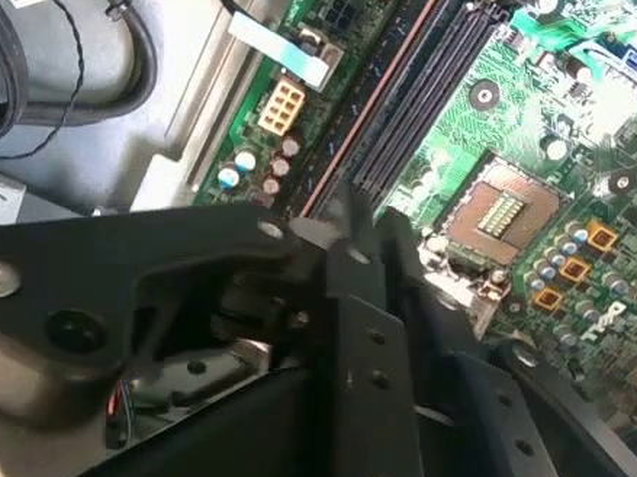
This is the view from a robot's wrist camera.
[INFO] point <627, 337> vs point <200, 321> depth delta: 18 centimeters
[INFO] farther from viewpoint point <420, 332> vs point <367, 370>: point <420, 332>
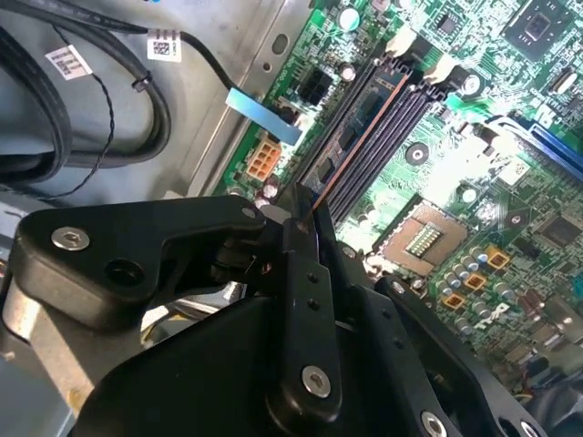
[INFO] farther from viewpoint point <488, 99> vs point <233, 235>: point <488, 99>
